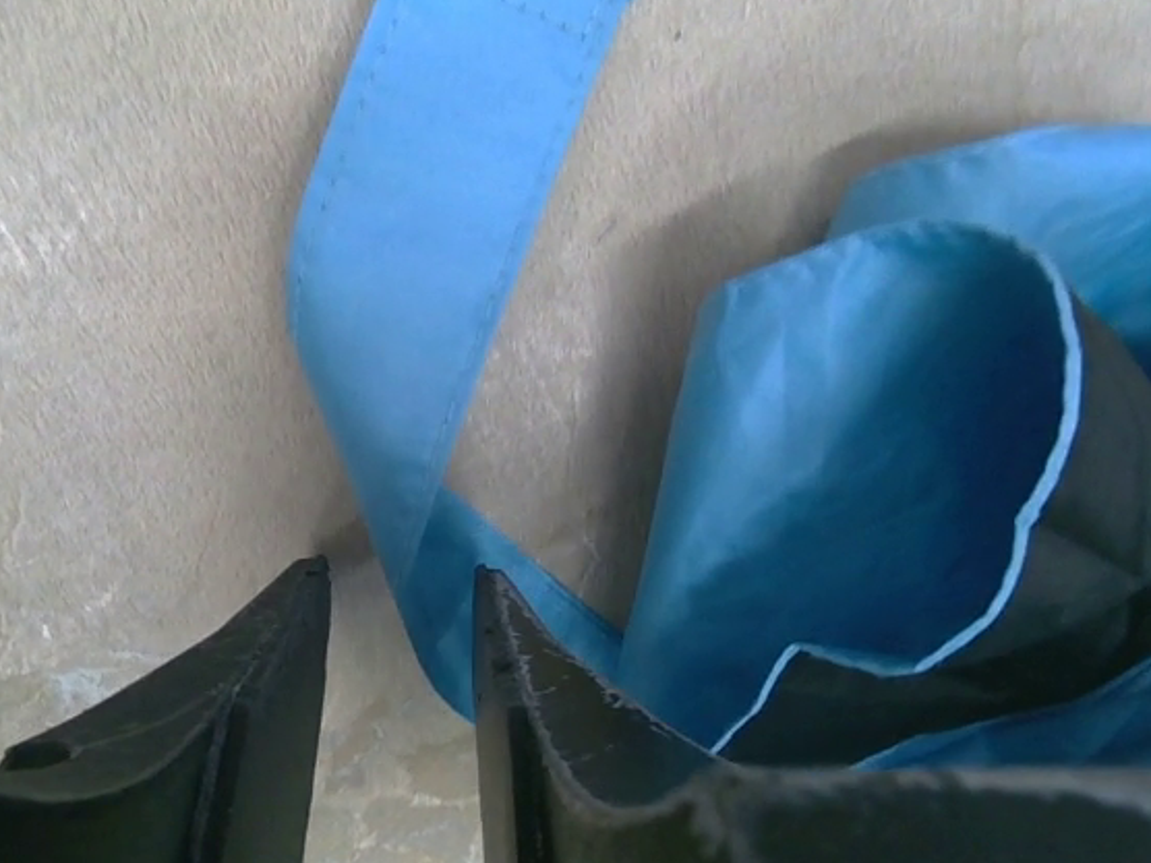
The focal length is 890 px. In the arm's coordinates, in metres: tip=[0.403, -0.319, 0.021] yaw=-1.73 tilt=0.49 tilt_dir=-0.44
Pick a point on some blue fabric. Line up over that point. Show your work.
Blue fabric: pixel (1149, 218)
Where the gripper would land: (400, 576)
Gap right in the image: about 0.107 m
Gap up in the image: about 0.060 m
Image right, in the arm's axes = (cos(yaw), sin(yaw)) = (cos(-1.73), sin(-1.73)) = (-0.159, -0.987)
Image up, in the arm's axes = (-sin(yaw), cos(yaw)) = (0.987, -0.159)
Move = gap right * image right + gap up * image up = 0.107 * (-0.159, -0.987) + 0.060 * (0.987, -0.159) = (0.042, -0.115) m
New position = tip + move = (0.403, -0.319) + (0.042, -0.115) = (0.445, -0.434) m
Distance to move = sqrt(0.042^2 + (-0.115)^2) = 0.122 m
Lined up to begin with (within 0.02 m)? 0.122 >= 0.02, so no
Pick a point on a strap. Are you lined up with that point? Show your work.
Strap: pixel (497, 5)
Where the gripper would land: (400, 576)
Gap right in the image: about 0.014 m
Gap up in the image: about 0.086 m
Image right, in the arm's axes = (cos(yaw), sin(yaw)) = (cos(-1.73), sin(-1.73)) = (-0.159, -0.987)
Image up, in the arm's axes = (-sin(yaw), cos(yaw)) = (0.987, -0.159)
Move = gap right * image right + gap up * image up = 0.014 * (-0.159, -0.987) + 0.086 * (0.987, -0.159) = (0.083, -0.027) m
New position = tip + move = (0.403, -0.319) + (0.083, -0.027) = (0.486, -0.346) m
Distance to move = sqrt(0.083^2 + (-0.027)^2) = 0.087 m
Lined up (within 0.02 m)? 0.087 >= 0.02, so no
